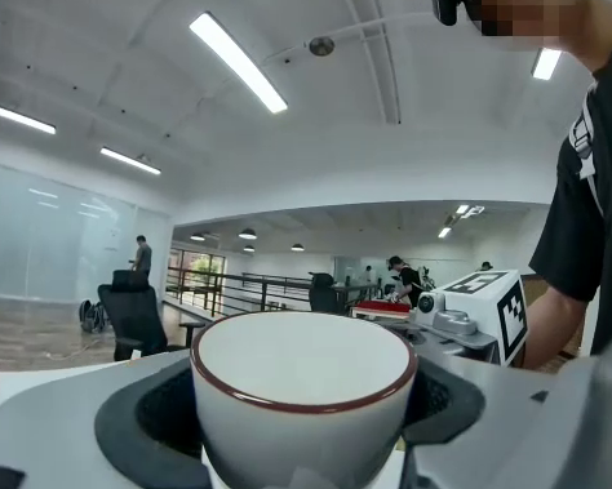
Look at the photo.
Q: Tell me the distance between the camera and pixel 213,97.
(A) 72 centimetres
(B) 259 centimetres
(C) 38 centimetres
(D) 137 centimetres
A: B
Q: In three-dimensional space, how far apart are pixel 176,200 and pixel 236,216?
(A) 250 centimetres
(B) 514 centimetres
(C) 122 centimetres
(D) 59 centimetres
A: A
Q: How far away from the viewer does pixel 176,200 sit?
(A) 1942 centimetres
(B) 955 centimetres
(C) 3953 centimetres
(D) 469 centimetres
A: D
Q: Can you tell how far pixel 337,241 is from the camera?
(A) 1004 centimetres
(B) 526 centimetres
A: B
Q: Based on this photo, what's the distance between pixel 429,147 and pixel 337,241?
(A) 335 centimetres
(B) 156 centimetres
A: A
Q: Give me the depth of pixel 236,216.
(A) 1568 centimetres
(B) 178 centimetres
(C) 759 centimetres
(D) 368 centimetres
A: D
Q: Pixel 390,83 is how far from the camera?
(A) 189 centimetres
(B) 865 centimetres
(C) 405 centimetres
A: A
Q: Would pixel 291,132 be farther from the viewpoint than pixel 429,147?
(A) Yes
(B) No
A: A
